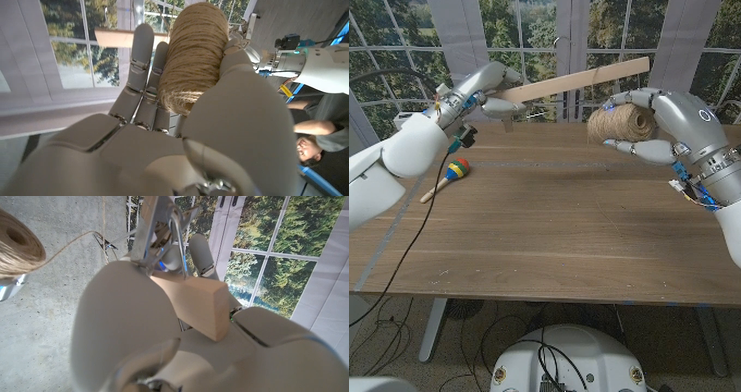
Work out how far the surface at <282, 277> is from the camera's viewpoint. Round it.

0.39 m

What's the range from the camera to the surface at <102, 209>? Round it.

0.80 m

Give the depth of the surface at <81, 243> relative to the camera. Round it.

0.76 m

